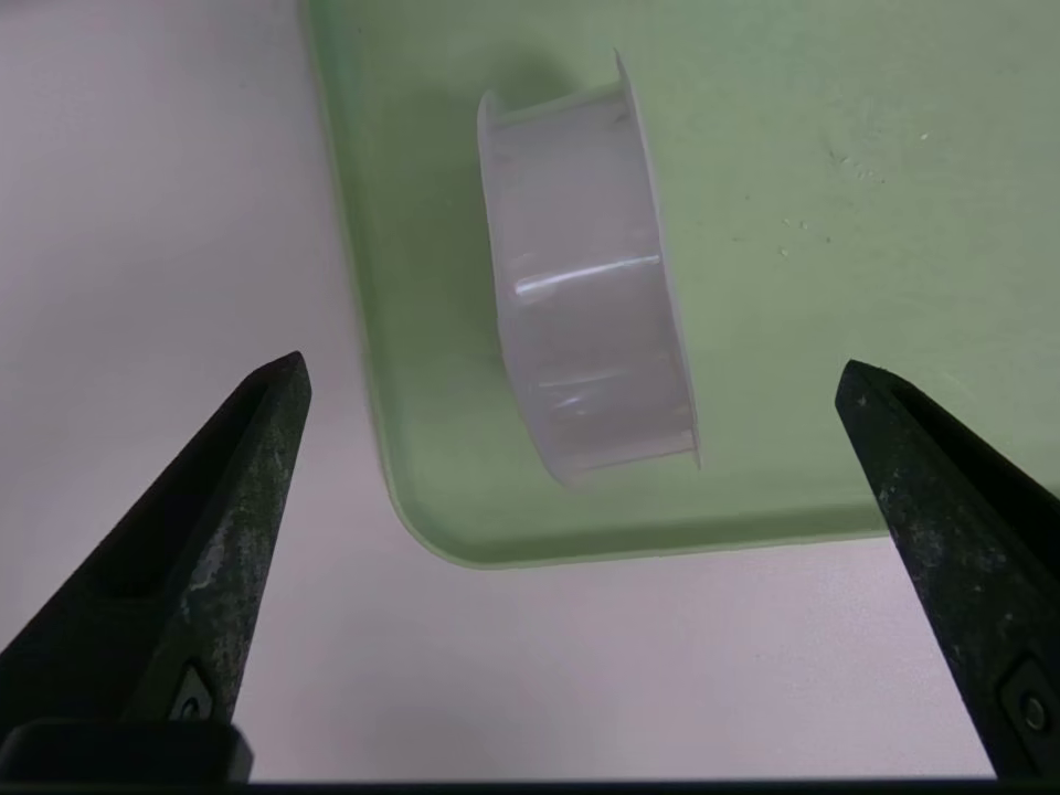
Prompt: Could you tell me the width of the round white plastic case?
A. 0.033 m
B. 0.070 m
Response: A. 0.033 m

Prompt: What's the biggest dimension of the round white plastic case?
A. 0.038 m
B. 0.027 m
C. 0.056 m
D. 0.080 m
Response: D. 0.080 m

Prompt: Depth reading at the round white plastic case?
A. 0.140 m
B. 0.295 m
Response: A. 0.140 m

